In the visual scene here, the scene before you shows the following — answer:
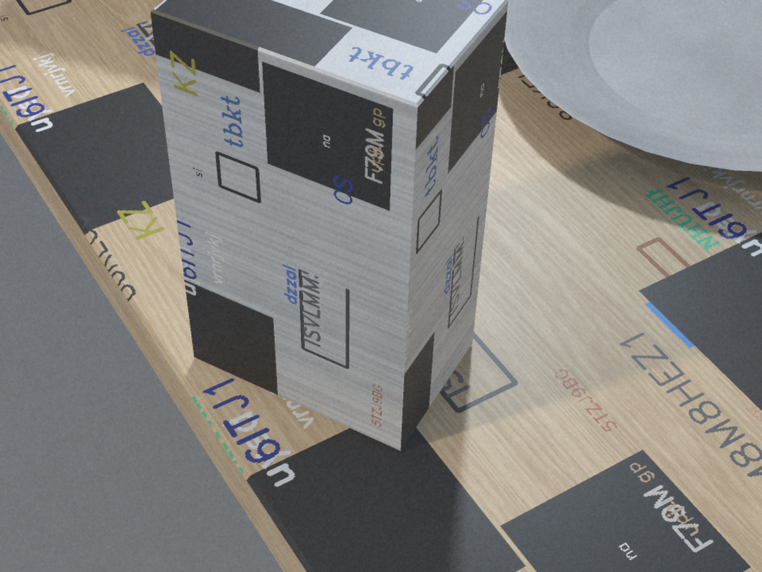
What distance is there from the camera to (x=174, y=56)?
42.5cm

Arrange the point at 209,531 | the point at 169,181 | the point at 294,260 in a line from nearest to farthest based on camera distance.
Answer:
the point at 294,260
the point at 169,181
the point at 209,531

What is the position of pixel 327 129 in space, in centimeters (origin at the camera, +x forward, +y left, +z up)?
(41.2, 1.7, 4.9)

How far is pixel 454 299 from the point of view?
49.8 centimetres

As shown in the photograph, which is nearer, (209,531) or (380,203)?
(380,203)

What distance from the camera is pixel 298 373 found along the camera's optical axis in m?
0.508

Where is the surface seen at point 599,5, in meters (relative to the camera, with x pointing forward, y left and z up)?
(0.709, -0.117, 0.151)

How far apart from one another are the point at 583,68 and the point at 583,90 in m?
0.025

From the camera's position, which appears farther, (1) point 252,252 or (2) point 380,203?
(1) point 252,252

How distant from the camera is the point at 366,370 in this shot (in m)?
0.485

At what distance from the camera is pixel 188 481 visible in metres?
1.396

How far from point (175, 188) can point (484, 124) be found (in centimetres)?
11.2

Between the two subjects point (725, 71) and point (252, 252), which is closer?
point (252, 252)

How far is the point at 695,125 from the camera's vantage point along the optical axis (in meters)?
0.642

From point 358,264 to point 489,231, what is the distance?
6.22 inches

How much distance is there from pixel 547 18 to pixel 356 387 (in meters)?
0.278

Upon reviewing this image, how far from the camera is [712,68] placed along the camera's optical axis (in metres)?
0.674

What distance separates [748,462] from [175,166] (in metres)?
0.244

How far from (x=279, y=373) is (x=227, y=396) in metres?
0.026

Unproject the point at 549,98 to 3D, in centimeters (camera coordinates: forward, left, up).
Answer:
(62.6, -8.0, 8.9)

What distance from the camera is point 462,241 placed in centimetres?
47.9

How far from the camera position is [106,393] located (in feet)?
4.844

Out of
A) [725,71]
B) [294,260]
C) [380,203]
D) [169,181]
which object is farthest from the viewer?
[725,71]
